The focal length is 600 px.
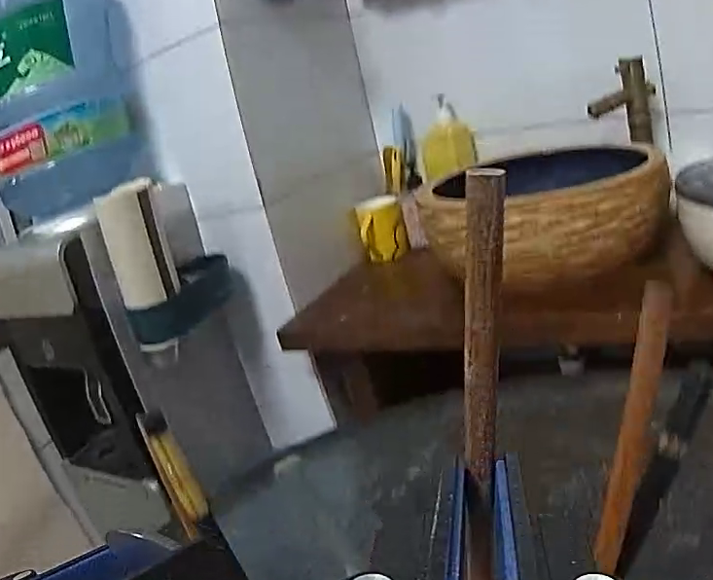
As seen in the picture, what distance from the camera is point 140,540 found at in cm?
16.8

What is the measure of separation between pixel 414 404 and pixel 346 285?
0.468 m

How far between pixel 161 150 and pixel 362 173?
1.333 feet

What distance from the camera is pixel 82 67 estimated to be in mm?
831

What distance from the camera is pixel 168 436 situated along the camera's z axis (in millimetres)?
202

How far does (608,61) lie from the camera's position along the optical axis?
0.966 meters

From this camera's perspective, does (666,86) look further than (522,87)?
No

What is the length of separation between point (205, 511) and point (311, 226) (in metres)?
0.862

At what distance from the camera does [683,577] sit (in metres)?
0.311

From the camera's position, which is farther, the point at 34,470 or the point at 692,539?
the point at 34,470

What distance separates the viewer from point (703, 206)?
62.6 cm

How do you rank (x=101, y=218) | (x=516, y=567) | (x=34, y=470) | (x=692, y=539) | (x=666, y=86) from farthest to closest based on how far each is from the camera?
(x=34, y=470) > (x=666, y=86) > (x=101, y=218) > (x=692, y=539) > (x=516, y=567)

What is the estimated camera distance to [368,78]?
1.205 meters

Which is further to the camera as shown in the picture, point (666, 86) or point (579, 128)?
point (579, 128)

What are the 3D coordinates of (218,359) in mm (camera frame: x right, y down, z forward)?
(-252, 122, 1060)

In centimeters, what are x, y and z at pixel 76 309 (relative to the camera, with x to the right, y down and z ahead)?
(-41.4, 2.4, 81.1)

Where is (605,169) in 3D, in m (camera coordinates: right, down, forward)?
(0.415, -0.209, 0.939)

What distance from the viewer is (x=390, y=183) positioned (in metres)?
1.196

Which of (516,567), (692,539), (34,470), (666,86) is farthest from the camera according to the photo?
(34,470)

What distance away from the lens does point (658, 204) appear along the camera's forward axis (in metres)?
0.738

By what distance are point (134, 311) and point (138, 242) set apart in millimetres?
106

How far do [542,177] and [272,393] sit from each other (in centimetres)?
62.8

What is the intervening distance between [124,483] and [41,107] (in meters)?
0.626
